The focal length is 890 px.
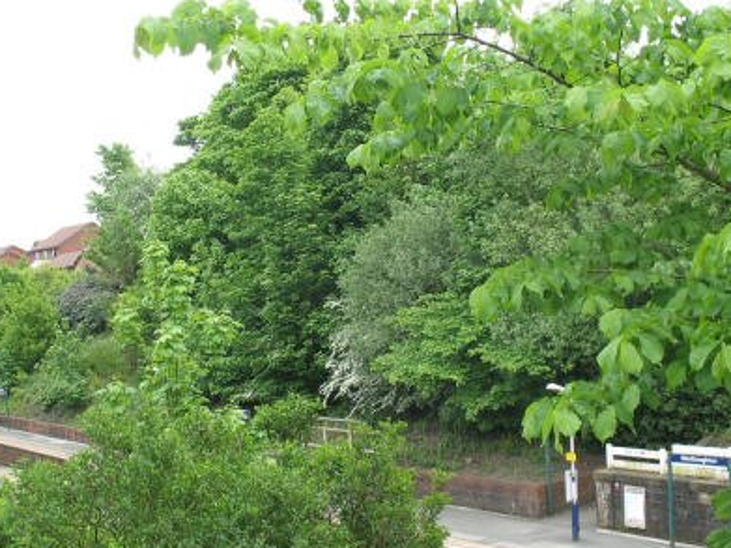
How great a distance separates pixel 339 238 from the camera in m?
30.0

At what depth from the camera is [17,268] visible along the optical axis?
64.3m

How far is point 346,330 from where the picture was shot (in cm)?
2563

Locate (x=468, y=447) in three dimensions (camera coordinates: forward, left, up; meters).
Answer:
(25.05, -2.86, -4.86)

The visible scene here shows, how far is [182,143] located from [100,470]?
4367cm

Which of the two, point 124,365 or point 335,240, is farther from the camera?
point 124,365

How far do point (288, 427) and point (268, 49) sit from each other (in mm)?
7062

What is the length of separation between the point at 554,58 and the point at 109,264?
47.6 meters

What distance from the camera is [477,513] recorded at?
22.5 m

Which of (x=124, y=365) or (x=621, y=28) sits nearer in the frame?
(x=621, y=28)

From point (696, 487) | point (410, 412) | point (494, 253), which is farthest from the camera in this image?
point (410, 412)

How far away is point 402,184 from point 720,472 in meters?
13.3

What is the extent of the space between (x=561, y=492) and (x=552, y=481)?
0.39 metres

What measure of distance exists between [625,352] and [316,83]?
1493 millimetres

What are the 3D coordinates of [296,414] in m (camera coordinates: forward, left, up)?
(9.89, 0.78, -1.57)

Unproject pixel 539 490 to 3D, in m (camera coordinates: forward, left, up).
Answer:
(21.73, -4.18, -5.24)

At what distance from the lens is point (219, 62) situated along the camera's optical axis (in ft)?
10.9

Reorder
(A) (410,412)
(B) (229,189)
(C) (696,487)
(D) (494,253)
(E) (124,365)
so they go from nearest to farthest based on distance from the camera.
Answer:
(C) (696,487)
(D) (494,253)
(A) (410,412)
(B) (229,189)
(E) (124,365)

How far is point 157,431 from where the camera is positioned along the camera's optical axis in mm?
7808

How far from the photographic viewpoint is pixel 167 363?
49.3 ft

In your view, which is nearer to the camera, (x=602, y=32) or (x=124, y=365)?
(x=602, y=32)

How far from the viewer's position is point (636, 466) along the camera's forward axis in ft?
64.1

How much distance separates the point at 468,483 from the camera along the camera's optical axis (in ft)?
76.2
